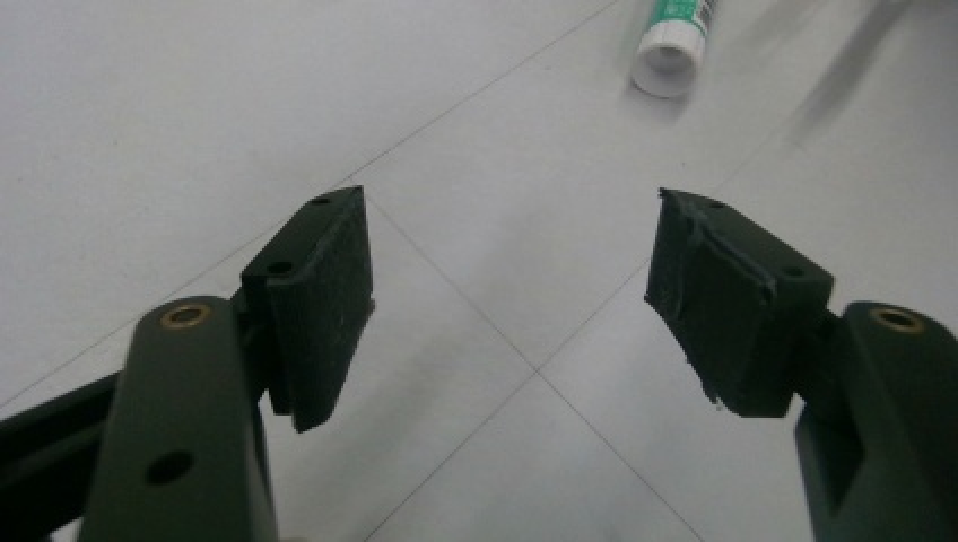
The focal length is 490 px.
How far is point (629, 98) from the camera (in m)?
0.199
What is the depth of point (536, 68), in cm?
20.1
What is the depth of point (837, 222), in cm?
18.0
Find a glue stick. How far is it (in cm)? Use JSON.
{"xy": [669, 53], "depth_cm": 18.3}
